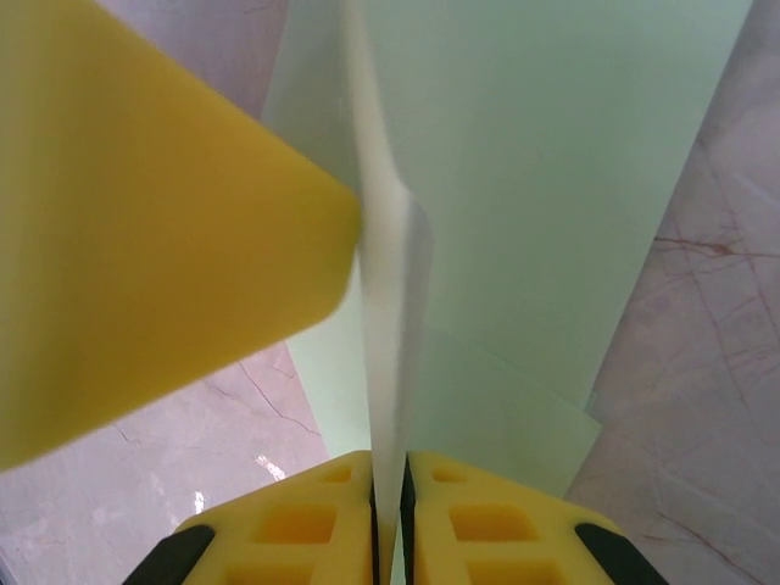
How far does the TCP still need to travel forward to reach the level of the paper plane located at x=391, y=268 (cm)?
2.8cm
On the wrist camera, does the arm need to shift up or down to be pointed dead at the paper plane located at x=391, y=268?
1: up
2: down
1
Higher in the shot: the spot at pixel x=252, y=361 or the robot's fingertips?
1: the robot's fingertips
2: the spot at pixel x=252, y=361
2
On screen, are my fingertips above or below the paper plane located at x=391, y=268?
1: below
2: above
1
